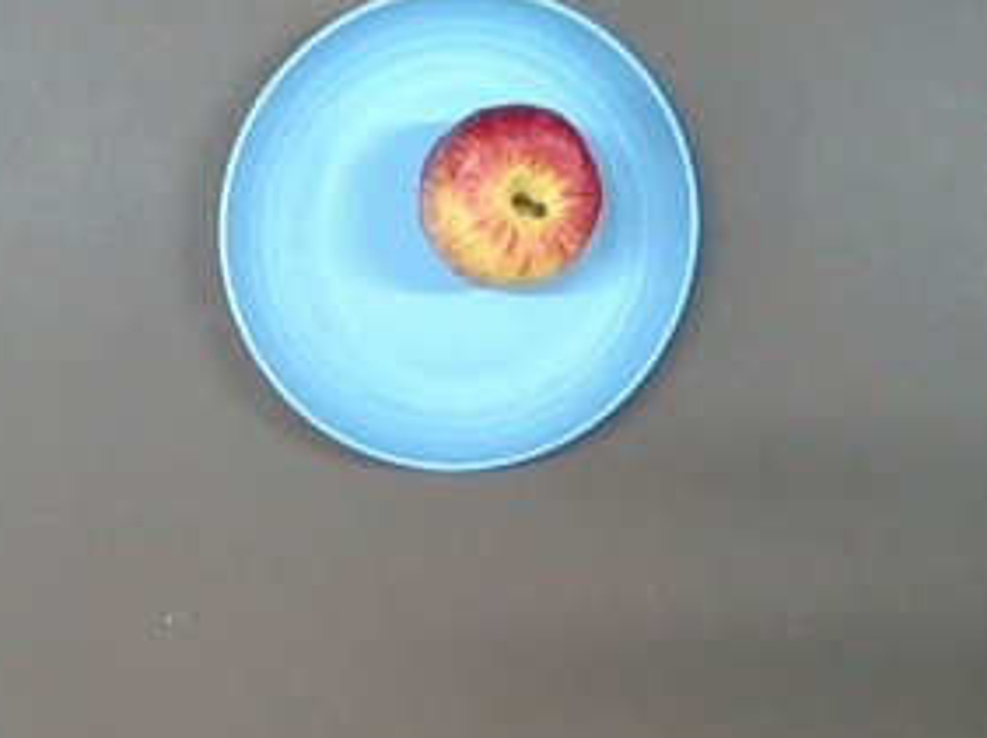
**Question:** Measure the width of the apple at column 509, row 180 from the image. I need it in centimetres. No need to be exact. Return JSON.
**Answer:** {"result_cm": 7}

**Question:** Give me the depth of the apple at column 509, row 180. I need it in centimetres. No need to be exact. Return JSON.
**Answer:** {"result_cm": 52}

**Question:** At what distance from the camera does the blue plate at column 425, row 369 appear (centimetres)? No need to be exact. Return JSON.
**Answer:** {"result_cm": 59}

